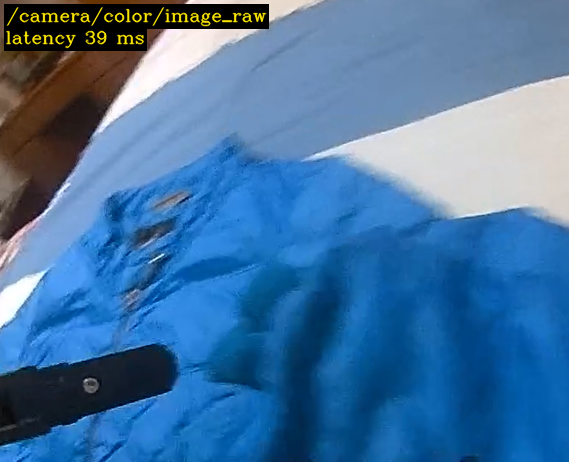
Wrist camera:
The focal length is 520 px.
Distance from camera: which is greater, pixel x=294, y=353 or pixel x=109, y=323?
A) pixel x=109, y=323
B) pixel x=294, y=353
A) pixel x=109, y=323
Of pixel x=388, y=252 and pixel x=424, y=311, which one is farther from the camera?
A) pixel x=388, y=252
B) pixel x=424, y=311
A) pixel x=388, y=252
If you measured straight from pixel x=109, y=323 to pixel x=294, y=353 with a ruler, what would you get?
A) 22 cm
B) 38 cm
A) 22 cm
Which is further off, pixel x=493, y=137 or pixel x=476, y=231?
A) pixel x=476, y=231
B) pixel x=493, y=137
B) pixel x=493, y=137
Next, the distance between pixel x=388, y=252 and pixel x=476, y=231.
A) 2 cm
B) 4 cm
B) 4 cm
